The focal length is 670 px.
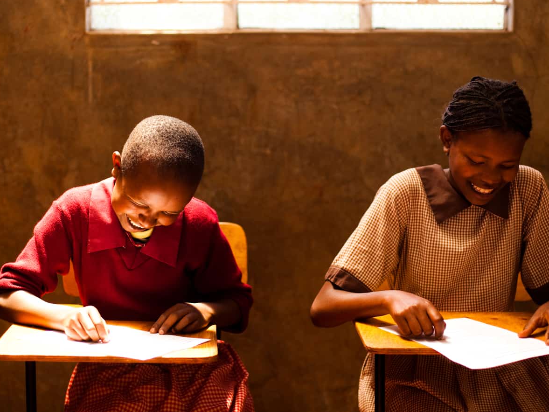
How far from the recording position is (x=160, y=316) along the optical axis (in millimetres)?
1827

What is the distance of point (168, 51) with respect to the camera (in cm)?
294

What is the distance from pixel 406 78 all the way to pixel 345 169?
1.61 ft

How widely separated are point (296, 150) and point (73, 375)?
4.94ft

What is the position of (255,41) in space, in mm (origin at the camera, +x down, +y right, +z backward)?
(-730, -85, -2948)

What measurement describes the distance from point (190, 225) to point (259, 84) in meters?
1.13

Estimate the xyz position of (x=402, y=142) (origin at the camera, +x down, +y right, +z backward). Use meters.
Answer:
(-0.29, 0.58, -3.03)

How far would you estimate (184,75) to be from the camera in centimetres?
295

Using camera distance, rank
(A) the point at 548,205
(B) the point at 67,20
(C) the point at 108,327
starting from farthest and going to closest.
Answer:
(B) the point at 67,20 > (A) the point at 548,205 > (C) the point at 108,327

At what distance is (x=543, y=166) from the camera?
3052 mm

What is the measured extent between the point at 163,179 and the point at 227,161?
4.09ft

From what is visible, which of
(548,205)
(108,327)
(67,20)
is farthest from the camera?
(67,20)

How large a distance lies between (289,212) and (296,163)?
9.0 inches

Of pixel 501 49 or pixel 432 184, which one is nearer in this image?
pixel 432 184

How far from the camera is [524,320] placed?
1956 millimetres

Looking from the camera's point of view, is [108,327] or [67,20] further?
[67,20]

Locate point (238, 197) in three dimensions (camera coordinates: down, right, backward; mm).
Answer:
(-38, -164, -3022)

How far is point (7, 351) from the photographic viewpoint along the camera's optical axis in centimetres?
158

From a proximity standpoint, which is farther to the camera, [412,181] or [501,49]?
[501,49]

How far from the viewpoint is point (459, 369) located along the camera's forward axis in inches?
75.6

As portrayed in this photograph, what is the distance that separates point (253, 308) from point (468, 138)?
144 cm

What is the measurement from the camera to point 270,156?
3.01m

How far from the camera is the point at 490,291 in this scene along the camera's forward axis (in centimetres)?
213
